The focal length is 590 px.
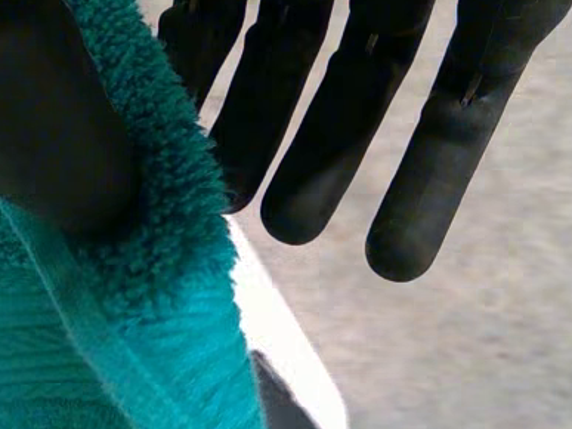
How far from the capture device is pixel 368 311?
2.410 feet

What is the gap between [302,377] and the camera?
71.8 cm

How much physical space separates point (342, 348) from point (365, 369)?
4.0cm

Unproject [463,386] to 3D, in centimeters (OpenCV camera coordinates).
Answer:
(21.3, 20.9, 71.7)

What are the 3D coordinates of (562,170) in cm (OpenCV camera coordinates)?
(27.9, -4.3, 62.9)

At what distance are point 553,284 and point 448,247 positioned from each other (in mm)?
114

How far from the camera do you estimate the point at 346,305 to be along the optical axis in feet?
2.437

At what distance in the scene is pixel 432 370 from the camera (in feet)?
2.382

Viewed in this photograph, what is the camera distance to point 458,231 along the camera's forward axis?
2.216ft

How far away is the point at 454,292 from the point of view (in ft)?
2.274

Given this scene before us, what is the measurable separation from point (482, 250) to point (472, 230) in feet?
0.086

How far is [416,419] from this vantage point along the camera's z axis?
749 millimetres

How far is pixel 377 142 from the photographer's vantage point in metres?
0.678

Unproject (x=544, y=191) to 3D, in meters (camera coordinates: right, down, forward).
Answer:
(0.266, -0.022, 0.639)

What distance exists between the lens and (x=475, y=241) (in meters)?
0.673

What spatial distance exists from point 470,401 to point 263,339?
0.265 metres

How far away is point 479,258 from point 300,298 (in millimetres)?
222
